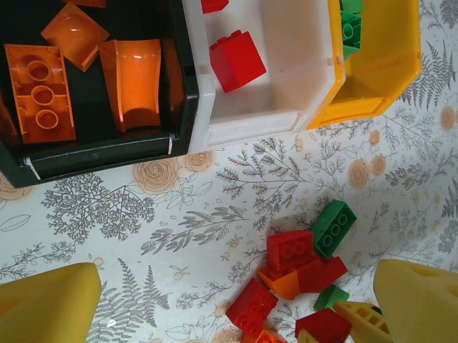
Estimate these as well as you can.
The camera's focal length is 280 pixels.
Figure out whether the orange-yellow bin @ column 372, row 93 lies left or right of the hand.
right

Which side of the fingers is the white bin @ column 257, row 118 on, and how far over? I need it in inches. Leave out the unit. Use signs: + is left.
-0.8

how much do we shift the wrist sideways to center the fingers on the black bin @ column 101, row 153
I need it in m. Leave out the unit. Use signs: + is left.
+0.092

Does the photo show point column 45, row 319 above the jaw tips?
no

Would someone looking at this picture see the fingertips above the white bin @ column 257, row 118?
no

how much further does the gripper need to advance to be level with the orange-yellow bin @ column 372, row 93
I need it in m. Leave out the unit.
0.258

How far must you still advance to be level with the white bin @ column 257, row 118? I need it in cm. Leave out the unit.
16.6

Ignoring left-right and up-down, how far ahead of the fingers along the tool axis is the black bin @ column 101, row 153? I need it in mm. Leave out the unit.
108

